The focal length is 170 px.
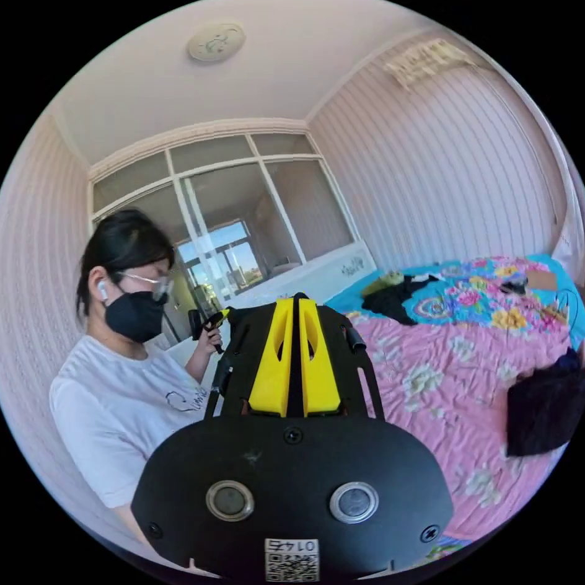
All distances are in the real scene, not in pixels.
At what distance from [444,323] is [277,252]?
2.180 metres

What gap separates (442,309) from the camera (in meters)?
1.085

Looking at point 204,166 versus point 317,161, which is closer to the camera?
point 204,166

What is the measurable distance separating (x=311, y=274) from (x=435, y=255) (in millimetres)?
1824

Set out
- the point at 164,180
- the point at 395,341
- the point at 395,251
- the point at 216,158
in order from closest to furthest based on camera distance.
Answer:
the point at 395,341 → the point at 164,180 → the point at 216,158 → the point at 395,251

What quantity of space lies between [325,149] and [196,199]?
229.8 centimetres

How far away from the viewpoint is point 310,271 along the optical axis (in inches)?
92.72

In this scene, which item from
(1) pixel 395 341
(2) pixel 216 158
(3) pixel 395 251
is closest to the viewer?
(1) pixel 395 341

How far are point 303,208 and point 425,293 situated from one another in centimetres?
211.8

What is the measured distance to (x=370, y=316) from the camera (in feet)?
5.122

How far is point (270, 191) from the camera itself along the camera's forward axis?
228.0cm

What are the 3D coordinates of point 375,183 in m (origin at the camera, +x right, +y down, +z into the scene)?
(1.233, -1.636, 2.138)

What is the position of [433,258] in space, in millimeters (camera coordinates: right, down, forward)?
(1995, -495, 1953)

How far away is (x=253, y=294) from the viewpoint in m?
2.040

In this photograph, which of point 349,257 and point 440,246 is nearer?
point 440,246

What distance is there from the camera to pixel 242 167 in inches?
82.83

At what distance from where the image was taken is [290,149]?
2.420 meters

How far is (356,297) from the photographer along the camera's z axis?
2.133 m

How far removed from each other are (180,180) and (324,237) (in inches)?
90.07

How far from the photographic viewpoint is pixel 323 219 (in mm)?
2716

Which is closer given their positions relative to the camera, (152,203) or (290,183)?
(152,203)

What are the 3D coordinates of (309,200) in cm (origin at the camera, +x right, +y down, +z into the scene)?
(27.8, -151.4, 262.8)

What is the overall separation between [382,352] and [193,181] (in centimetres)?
279.6
